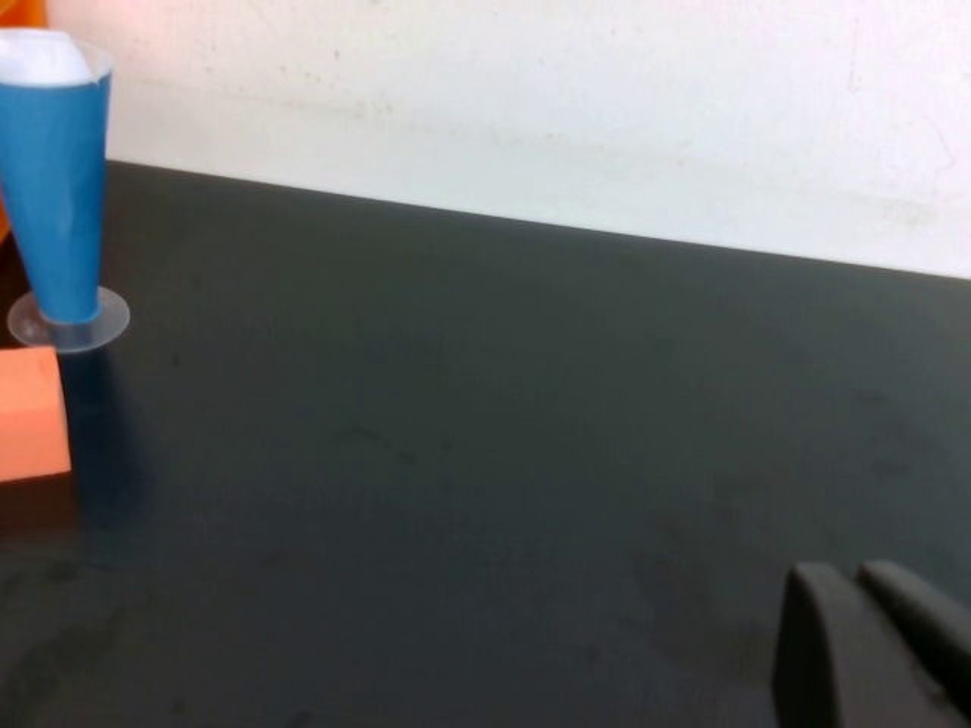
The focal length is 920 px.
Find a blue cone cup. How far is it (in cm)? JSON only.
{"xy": [52, 105], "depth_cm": 35.6}
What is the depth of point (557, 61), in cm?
53.6
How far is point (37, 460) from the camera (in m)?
0.371
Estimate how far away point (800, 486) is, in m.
0.456
